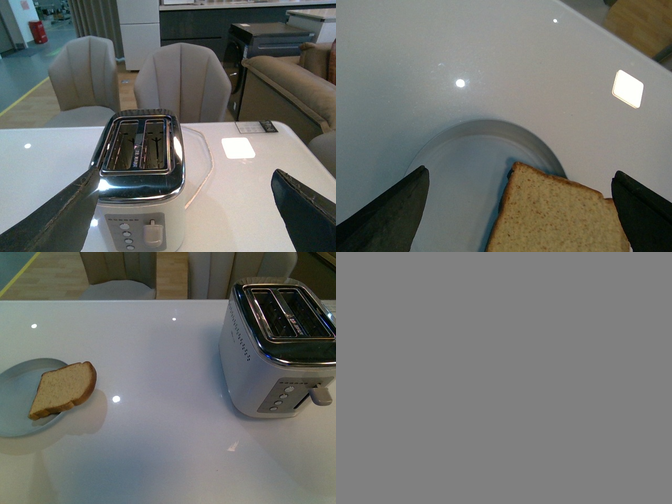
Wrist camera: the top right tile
1. How much more distant from the viewpoint is the surface at (x=645, y=133) than the bread at (x=558, y=221), in mm? Tell me briefly.
By about 143 mm.
2. Which is farther from the spot the photo was taken from, the surface at (x=437, y=15) or the plate at (x=460, y=159)? Answer in a sentence.
The surface at (x=437, y=15) is farther.
3. What depth would a depth sensor at the camera report for the surface at (x=591, y=106), in mm? Answer in a sentence.
Its depth is about 372 mm.
4. Determine the distance from the plate at (x=460, y=159) to the bread at (x=558, y=221). Use mm. Tell me briefly.
Best guess: 132 mm.
5. What distance is the surface at (x=527, y=213) from the camera at, in mm? Tell me briefly.
Around 248 mm.
6. What depth would a depth sensor at the camera report for the surface at (x=610, y=112), in mm? Tell me briefly.
Roughly 380 mm from the viewpoint.
7. nearer the camera? the surface at (x=414, y=146) or the surface at (x=587, y=87)
Answer in a sentence.
The surface at (x=414, y=146) sits closer.
8. Checking: how far is the surface at (x=645, y=133) from the surface at (x=587, y=87), in mm? Tell me briefly.
Looks like 130 mm.
